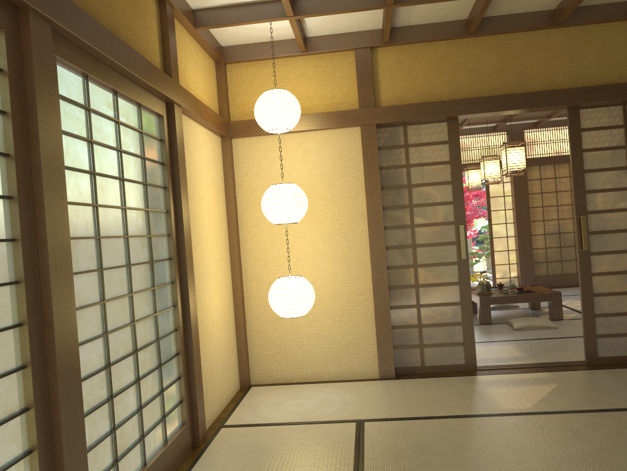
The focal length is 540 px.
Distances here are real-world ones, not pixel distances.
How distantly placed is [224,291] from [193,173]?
110 centimetres

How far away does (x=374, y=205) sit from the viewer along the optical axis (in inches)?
187

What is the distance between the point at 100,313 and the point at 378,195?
2.81 m

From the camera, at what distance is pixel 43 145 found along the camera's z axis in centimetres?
203

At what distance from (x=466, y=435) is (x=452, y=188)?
224cm

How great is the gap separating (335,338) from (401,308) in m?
0.66

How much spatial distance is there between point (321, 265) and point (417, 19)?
2.24 metres

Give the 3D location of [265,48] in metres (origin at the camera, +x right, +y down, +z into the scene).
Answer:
(-0.42, -1.65, 4.80)

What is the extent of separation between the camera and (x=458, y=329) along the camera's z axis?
4862 millimetres

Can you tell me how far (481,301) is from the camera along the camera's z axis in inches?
270

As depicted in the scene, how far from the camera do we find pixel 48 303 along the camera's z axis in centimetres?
201

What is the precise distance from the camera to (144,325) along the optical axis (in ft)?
9.74

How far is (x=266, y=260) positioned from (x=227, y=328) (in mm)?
710

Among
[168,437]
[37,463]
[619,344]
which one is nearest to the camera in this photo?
[37,463]

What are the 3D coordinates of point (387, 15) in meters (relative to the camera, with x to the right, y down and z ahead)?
(0.56, -1.65, 4.08)

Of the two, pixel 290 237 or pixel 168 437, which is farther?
pixel 290 237

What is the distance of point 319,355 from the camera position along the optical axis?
4.86 metres

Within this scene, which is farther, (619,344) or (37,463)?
(619,344)

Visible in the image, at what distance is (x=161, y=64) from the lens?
3.48 metres

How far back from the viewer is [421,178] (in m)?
4.88

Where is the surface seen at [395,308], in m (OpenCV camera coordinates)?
(0.74, 0.66, 4.91)

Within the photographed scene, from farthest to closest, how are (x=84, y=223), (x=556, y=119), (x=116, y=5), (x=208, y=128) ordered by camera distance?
(x=556, y=119)
(x=208, y=128)
(x=116, y=5)
(x=84, y=223)
